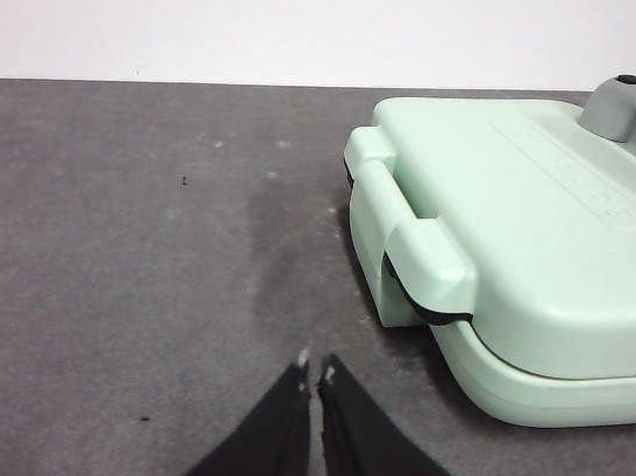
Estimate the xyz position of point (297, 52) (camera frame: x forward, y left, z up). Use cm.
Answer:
(68.1, 2.6, 23.6)

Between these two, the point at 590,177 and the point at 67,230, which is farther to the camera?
the point at 67,230

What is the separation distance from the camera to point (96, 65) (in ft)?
2.120

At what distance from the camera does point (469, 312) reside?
229 millimetres

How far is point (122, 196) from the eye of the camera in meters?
0.419

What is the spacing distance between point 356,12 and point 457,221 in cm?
49.5

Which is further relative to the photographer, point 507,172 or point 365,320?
point 365,320

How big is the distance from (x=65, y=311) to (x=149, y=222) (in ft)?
0.340

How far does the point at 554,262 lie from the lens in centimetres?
22.4

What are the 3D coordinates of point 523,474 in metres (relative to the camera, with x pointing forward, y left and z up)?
(0.237, -0.091, -0.105)

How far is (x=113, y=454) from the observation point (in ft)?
0.757

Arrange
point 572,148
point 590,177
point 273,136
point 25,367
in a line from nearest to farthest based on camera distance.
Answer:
point 25,367, point 590,177, point 572,148, point 273,136

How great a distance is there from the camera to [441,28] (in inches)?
27.40

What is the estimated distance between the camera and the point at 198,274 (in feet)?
1.119

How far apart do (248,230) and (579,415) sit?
0.245m

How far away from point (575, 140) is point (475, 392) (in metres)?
0.193

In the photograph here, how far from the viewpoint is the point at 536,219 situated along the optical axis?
251 mm

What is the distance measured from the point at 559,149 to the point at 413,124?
0.089m

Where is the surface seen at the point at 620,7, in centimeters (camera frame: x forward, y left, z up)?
(71.9, -40.3, 30.8)

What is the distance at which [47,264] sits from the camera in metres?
0.339

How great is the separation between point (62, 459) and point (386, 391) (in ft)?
0.497

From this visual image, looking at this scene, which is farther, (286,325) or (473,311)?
(286,325)

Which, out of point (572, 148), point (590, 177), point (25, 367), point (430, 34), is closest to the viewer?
point (25, 367)
